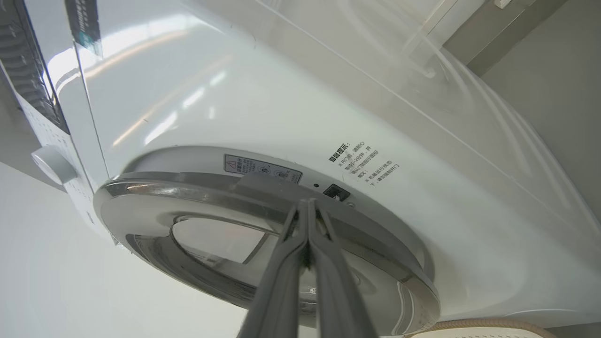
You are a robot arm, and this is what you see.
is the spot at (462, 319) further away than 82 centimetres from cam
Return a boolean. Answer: false
